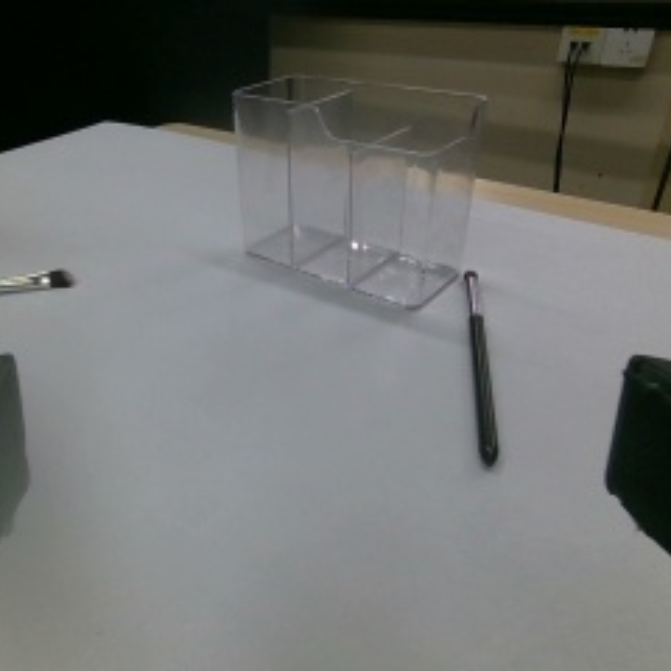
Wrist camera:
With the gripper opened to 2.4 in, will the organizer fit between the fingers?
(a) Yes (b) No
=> b
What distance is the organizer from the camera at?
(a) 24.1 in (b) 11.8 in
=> b
